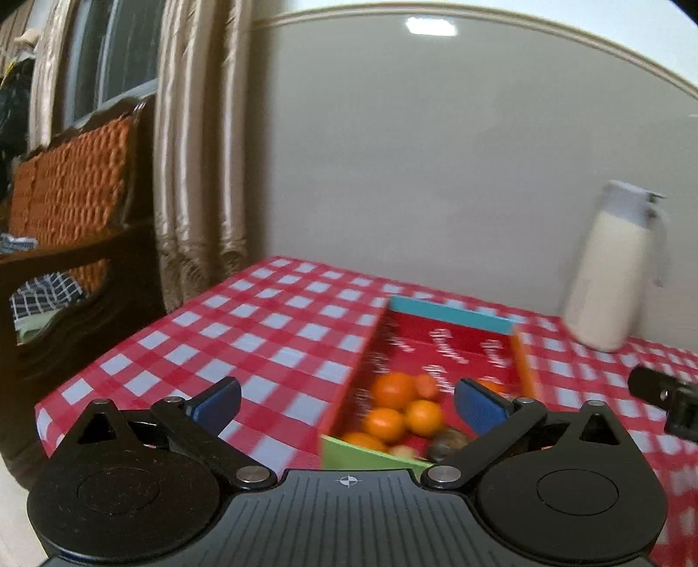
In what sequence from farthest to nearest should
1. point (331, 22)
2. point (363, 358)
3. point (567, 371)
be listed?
point (331, 22), point (567, 371), point (363, 358)

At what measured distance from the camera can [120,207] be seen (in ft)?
2.10

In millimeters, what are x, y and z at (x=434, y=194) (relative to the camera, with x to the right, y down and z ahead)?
(158, -196, 562)

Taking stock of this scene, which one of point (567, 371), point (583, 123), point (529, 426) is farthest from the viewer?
point (583, 123)

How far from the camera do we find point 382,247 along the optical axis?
0.64m

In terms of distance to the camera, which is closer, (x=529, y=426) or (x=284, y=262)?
(x=529, y=426)

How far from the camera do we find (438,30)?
428 millimetres

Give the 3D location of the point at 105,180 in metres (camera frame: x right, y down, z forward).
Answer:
(-0.630, -0.316, 0.635)

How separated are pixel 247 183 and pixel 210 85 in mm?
249

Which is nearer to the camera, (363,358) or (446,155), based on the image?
(363,358)

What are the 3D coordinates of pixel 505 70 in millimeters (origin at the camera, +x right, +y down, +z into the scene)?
(278, -408, 418)

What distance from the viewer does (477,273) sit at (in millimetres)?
587

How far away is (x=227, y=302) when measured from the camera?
474mm

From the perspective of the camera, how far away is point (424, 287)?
582mm

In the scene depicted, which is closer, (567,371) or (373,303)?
(567,371)

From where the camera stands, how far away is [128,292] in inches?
27.20

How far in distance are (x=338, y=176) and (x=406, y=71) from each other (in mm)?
252

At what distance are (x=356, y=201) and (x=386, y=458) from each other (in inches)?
20.71

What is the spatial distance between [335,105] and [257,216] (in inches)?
12.10

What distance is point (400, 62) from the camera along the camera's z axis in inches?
18.95

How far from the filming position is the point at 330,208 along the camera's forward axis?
2.125 ft

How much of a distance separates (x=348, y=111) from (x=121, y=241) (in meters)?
0.56

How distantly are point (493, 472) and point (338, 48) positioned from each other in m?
0.70
